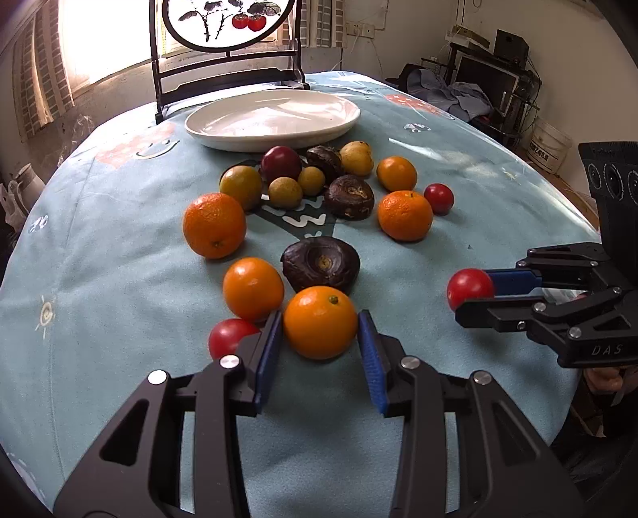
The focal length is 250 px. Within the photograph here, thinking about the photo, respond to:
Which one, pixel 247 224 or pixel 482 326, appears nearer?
pixel 482 326

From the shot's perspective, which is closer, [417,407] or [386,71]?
[417,407]

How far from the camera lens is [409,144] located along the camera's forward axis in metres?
0.31

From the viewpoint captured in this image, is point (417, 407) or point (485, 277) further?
point (485, 277)

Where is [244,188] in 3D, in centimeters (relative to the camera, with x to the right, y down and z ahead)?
(-6.0, -5.6, 18.6)

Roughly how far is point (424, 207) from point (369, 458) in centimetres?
17.1

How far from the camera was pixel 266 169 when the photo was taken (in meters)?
0.21

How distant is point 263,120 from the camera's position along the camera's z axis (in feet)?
1.09

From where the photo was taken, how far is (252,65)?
34.73 inches

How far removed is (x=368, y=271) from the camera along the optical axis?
6.62 inches

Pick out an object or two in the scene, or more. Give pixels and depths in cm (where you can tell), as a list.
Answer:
- small red tomato (438,197): 20.8 cm
- wrinkled dark brown fruit (320,263): 14.6 cm
- large mandarin (213,225): 14.5 cm
- pale blue tablecloth (98,247)
- round painted panel (228,22)

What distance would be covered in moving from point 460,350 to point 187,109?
2.010 ft

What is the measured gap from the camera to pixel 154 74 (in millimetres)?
321

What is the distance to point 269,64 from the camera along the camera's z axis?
2.984 ft

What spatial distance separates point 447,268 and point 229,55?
60.6cm

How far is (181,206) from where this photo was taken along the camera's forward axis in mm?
203

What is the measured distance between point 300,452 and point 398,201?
0.17 meters

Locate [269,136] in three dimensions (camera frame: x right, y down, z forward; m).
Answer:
(-0.050, -0.124, 0.226)
